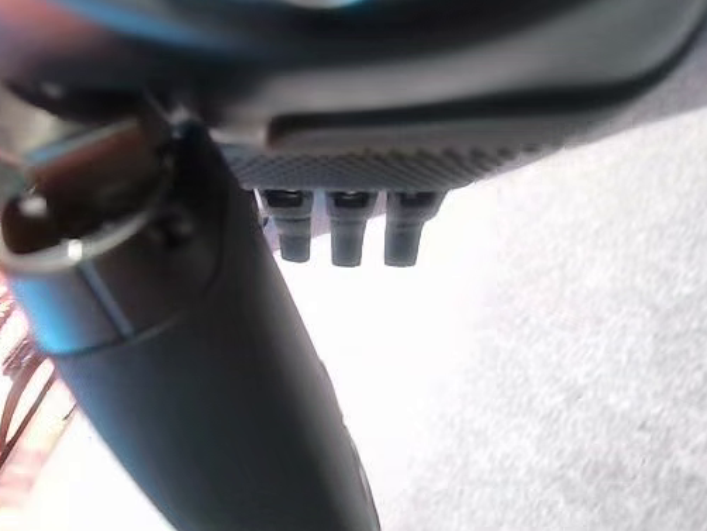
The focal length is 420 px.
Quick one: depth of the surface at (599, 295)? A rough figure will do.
54 centimetres
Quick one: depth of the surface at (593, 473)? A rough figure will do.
44 centimetres
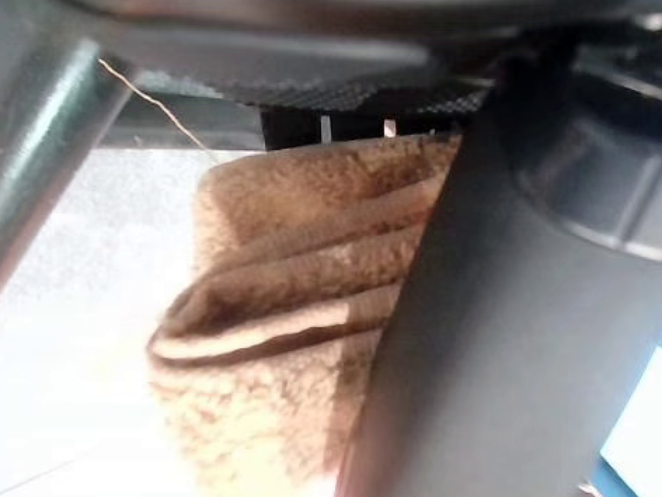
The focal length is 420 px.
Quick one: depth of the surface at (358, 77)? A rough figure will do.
6 centimetres
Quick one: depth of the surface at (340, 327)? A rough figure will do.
8 centimetres
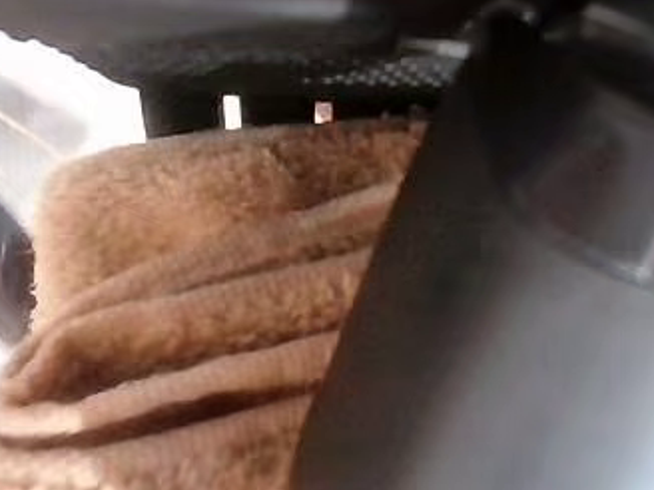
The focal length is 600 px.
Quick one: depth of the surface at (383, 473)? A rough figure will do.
6 centimetres
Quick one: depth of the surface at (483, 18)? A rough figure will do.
6 centimetres
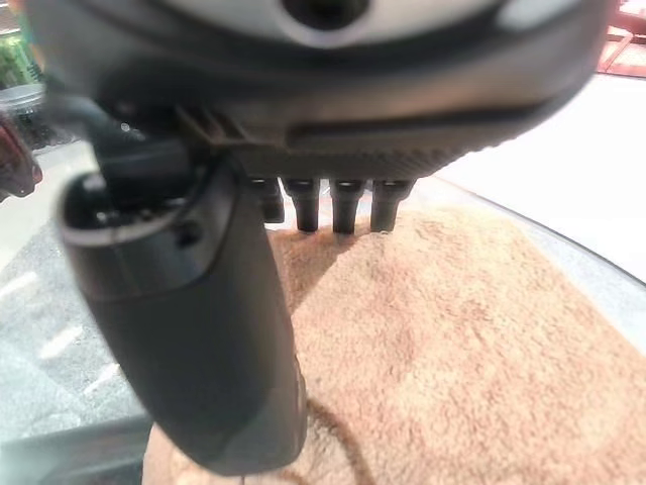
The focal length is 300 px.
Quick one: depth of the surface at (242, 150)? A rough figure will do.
6 centimetres
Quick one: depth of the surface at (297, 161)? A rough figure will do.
8 centimetres
